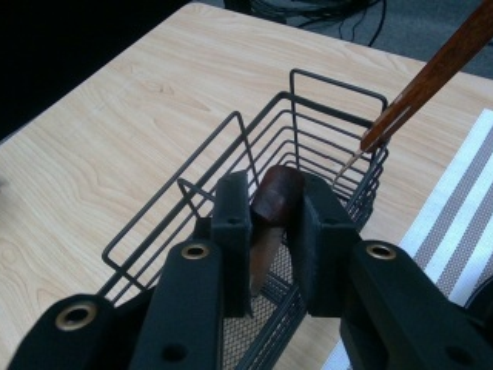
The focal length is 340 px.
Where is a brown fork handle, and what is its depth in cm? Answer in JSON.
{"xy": [404, 105], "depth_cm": 16.7}
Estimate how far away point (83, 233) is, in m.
0.361
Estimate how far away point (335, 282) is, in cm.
7.9
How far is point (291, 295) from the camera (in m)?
0.160
